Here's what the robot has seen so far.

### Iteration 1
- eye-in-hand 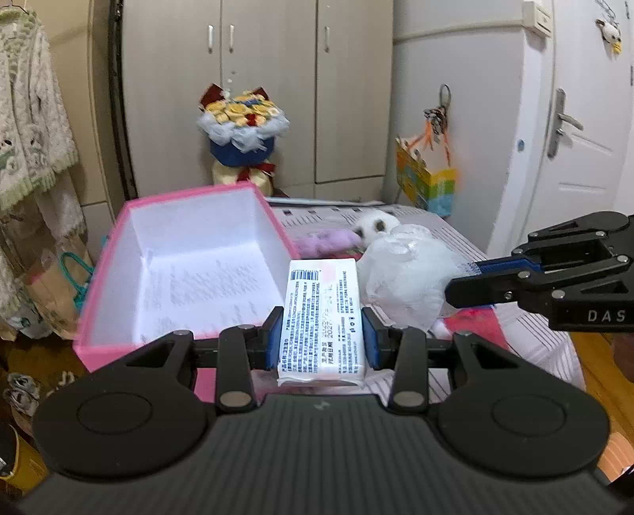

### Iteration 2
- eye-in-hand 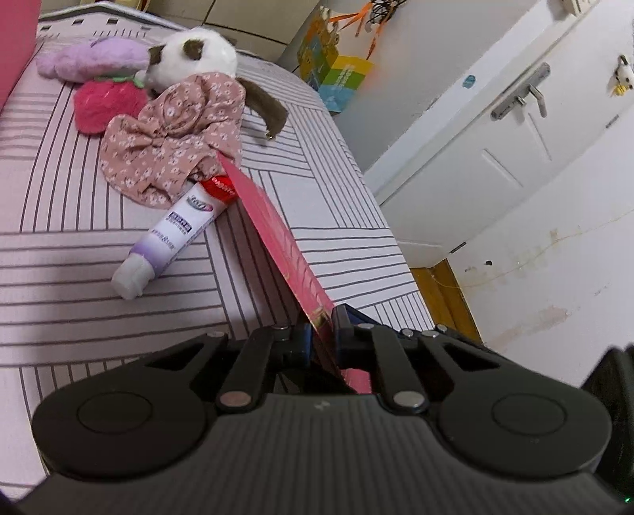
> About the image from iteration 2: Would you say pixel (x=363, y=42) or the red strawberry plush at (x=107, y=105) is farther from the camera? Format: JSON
{"result": "pixel (x=363, y=42)"}
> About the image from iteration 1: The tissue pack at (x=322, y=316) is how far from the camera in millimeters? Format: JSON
{"result_mm": 133}
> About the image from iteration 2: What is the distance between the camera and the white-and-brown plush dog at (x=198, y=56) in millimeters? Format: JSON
{"result_mm": 181}
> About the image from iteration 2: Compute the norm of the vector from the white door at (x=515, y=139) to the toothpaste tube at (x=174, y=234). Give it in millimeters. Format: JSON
{"result_mm": 946}
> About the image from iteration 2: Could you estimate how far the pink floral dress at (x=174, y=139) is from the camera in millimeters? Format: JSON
{"result_mm": 176}
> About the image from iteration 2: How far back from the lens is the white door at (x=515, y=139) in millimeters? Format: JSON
{"result_mm": 722}
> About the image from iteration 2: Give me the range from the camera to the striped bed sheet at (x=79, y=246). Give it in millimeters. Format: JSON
{"result_mm": 128}
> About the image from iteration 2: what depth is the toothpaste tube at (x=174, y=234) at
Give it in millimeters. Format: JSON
{"result_mm": 153}
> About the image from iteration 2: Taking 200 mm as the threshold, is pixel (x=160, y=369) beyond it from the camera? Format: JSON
{"result": false}
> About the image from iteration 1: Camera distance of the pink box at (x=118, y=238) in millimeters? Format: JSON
{"result_mm": 317}
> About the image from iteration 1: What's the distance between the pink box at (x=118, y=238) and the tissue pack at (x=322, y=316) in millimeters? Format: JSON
{"result_mm": 322}
